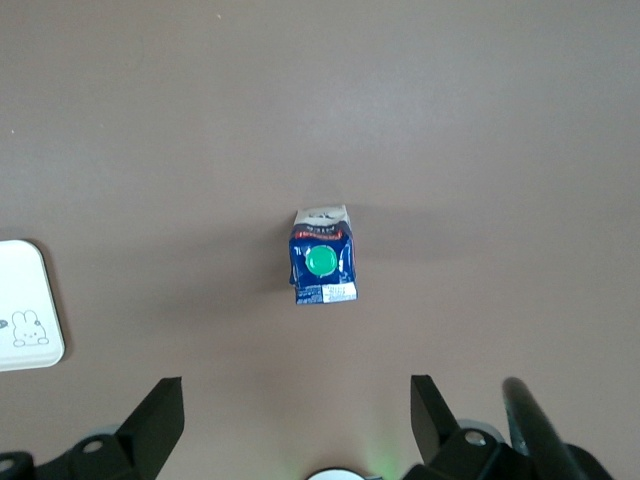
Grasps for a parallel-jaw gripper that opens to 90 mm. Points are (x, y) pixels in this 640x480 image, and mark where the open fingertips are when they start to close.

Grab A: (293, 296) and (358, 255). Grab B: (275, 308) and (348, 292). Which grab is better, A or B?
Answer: A

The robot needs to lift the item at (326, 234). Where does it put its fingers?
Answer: [[282, 262], [361, 258]]

